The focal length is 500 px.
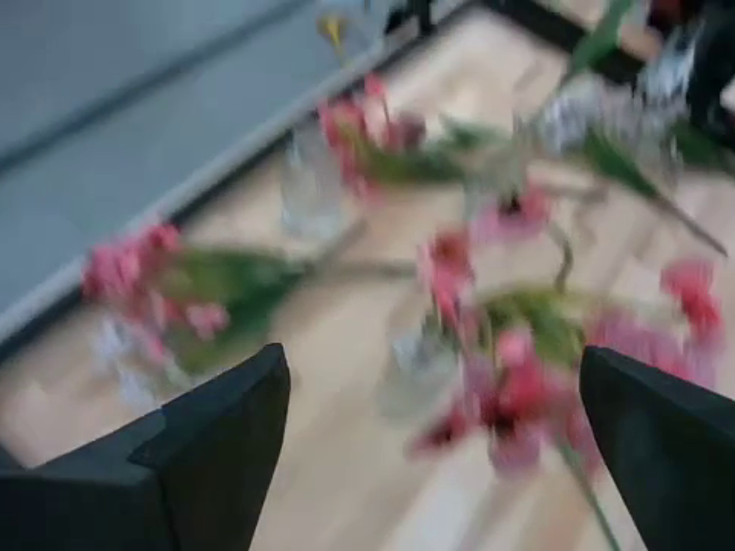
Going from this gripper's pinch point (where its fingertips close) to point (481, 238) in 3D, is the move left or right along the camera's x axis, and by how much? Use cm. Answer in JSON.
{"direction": "right", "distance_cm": 11.7}

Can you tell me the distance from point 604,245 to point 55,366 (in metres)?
0.59

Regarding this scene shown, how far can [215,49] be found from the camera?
1913 mm

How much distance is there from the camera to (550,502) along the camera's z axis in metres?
0.44

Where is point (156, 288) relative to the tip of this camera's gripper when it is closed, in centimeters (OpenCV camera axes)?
(-20.4, -0.8, 34.4)

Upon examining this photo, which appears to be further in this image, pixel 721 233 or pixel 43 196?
pixel 43 196

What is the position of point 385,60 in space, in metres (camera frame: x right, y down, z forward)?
(0.025, -0.297, 0.685)

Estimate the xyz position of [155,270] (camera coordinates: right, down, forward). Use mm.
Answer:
(-191, -5, 459)

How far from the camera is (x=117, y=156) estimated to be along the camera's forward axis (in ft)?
5.39

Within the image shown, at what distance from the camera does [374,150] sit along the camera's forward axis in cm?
57.3

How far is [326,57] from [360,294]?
1659 mm

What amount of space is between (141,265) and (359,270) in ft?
0.69

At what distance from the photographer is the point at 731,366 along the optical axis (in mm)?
515

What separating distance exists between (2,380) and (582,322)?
56.4 cm

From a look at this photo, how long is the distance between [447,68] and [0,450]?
0.67 meters

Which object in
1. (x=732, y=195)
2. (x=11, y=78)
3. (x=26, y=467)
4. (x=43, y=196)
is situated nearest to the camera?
(x=26, y=467)

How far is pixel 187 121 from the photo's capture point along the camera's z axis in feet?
5.69

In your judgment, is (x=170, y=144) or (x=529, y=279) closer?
(x=529, y=279)

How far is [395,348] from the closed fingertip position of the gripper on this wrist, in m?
0.39

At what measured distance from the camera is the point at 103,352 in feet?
1.54

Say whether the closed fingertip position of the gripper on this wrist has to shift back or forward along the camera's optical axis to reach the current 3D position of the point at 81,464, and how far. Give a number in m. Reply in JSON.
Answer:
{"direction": "back", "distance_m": 0.048}

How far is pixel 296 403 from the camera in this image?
1.518 feet

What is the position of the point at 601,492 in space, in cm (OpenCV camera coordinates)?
(21.7, 20.1, 44.4)

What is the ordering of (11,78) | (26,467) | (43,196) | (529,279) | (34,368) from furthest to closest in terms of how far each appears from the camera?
(11,78) → (43,196) → (529,279) → (34,368) → (26,467)

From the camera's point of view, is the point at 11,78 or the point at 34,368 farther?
the point at 11,78

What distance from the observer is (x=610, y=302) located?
543 millimetres

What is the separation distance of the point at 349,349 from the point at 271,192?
0.21 metres
